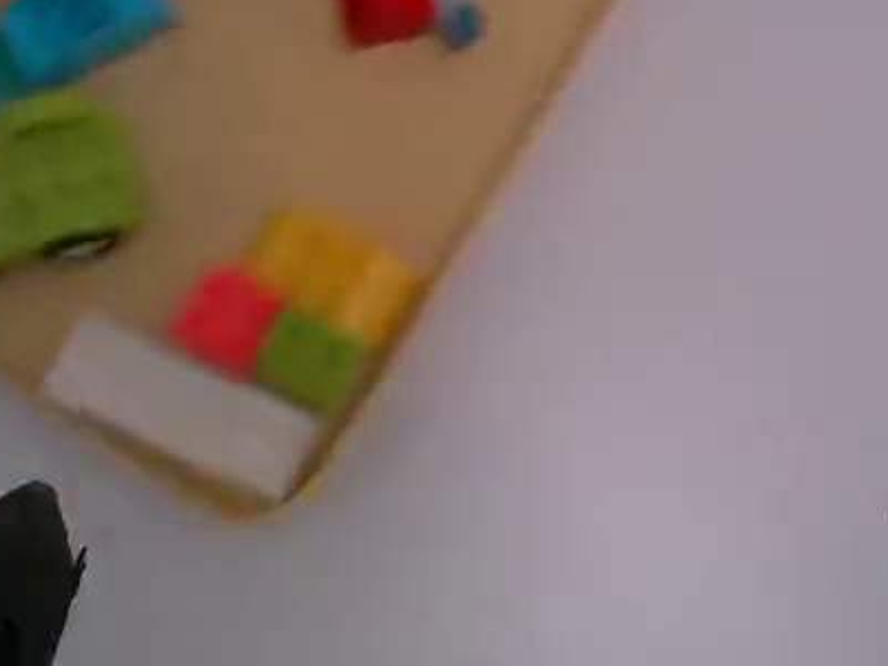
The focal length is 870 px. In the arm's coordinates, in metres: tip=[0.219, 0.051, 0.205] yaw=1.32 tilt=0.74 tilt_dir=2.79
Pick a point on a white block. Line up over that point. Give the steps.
White block: at (182, 406)
Where the gripper would land: (434, 481)
Error right in the image ≈ -0.093 m
Error up in the image ≈ 0.027 m
Image right, in the arm's axes = (cos(yaw), sin(yaw)) = (cos(1.32), sin(1.32)) = (0.248, 0.969)
Image up, in the arm's axes = (-sin(yaw), cos(yaw)) = (-0.969, 0.248)
Move = error right × image right + error up × image up = -0.093 × (0.248, 0.969) + 0.027 × (-0.969, 0.248) = (-0.049, -0.083) m
Target = tip + move = (0.219, 0.051) + (-0.049, -0.083) = (0.170, -0.032) m
Length of the move = √((-0.049)² + (-0.083)²) = 0.096 m
Lined up before moving (within 0.02 m)? 0.096 ≥ 0.02, so no
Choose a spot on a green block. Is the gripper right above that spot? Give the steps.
Green block: at (311, 363)
Where the gripper would land: (434, 481)
Error right in the image ≈ -0.046 m
Error up in the image ≈ 0.041 m
Image right, in the arm's axes = (cos(yaw), sin(yaw)) = (cos(1.32), sin(1.32)) = (0.248, 0.969)
Image up, in the arm's axes = (-sin(yaw), cos(yaw)) = (-0.969, 0.248)
Move = error right × image right + error up × image up = -0.046 × (0.248, 0.969) + 0.041 × (-0.969, 0.248) = (-0.051, -0.034) m
Target = tip + move = (0.219, 0.051) + (-0.051, -0.034) = (0.168, 0.017) m
Length of the move = √((-0.051)² + (-0.034)²) = 0.061 m
Lined up (within 0.02 m)? 0.061 ≥ 0.02, so no
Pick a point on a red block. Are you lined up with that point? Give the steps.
Red block: at (226, 321)
Where the gripper would land: (434, 481)
Error right in the image ≈ -0.076 m
Error up in the image ≈ 0.056 m
Image right, in the arm's axes = (cos(yaw), sin(yaw)) = (cos(1.32), sin(1.32)) = (0.248, 0.969)
Image up, in the arm's axes = (-sin(yaw), cos(yaw)) = (-0.969, 0.248)
Move = error right × image right + error up × image up = -0.076 × (0.248, 0.969) + 0.056 × (-0.969, 0.248) = (-0.073, -0.060) m
Target = tip + move = (0.219, 0.051) + (-0.073, -0.060) = (0.146, -0.009) m
Length of the move = √((-0.073)² + (-0.060)²) = 0.094 m
Lined up (within 0.02 m)? 0.094 ≥ 0.02, so no
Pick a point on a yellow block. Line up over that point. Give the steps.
Yellow block: at (339, 275)
Where the gripper would land: (434, 481)
Error right in the image ≈ -0.037 m
Error up in the image ≈ 0.075 m
Image right, in the arm's axes = (cos(yaw), sin(yaw)) = (cos(1.32), sin(1.32)) = (0.248, 0.969)
Image up, in the arm's axes = (-sin(yaw), cos(yaw)) = (-0.969, 0.248)
Move = error right × image right + error up × image up = -0.037 × (0.248, 0.969) + 0.075 × (-0.969, 0.248) = (-0.082, -0.017) m
Target = tip + move = (0.219, 0.051) + (-0.082, -0.017) = (0.137, 0.034) m
Length of the move = √((-0.082)² + (-0.017)²) = 0.084 m
Lined up before moving (within 0.02 m)? 0.084 ≥ 0.02, so no
